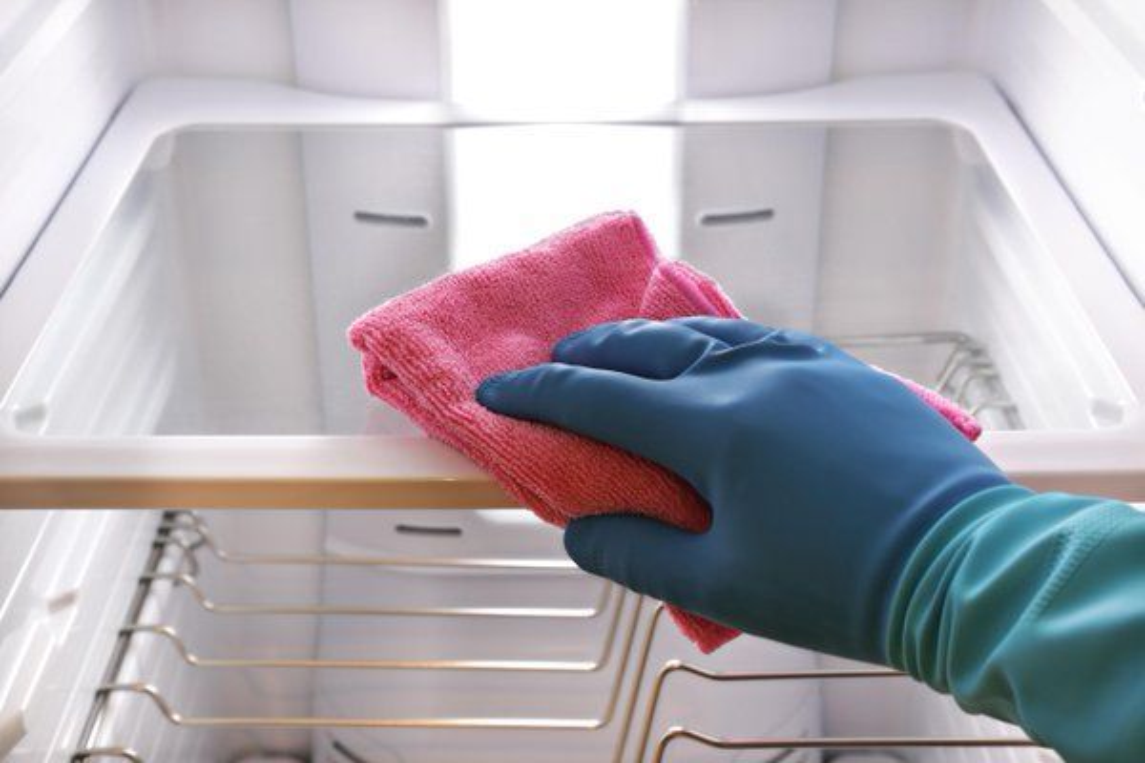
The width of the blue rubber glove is 10.6 centimeters.
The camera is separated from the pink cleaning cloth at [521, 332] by 91.1 centimeters.
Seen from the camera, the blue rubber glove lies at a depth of 79.2 centimeters.
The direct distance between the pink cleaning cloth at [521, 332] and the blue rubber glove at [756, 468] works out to 15.5 centimeters.
